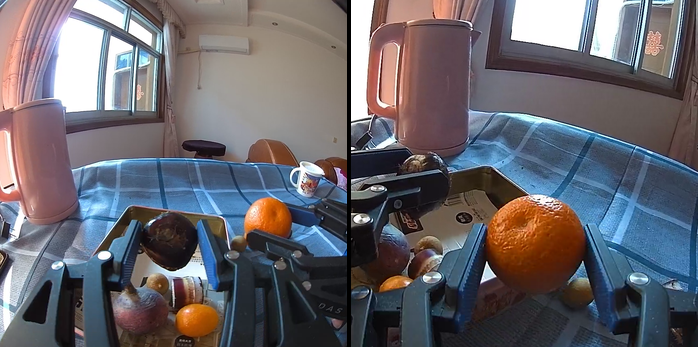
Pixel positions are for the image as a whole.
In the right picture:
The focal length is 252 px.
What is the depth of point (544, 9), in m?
1.202
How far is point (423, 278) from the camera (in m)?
0.075
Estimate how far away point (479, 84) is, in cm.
113.2
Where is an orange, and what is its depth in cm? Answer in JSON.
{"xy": [536, 242], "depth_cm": 9.7}
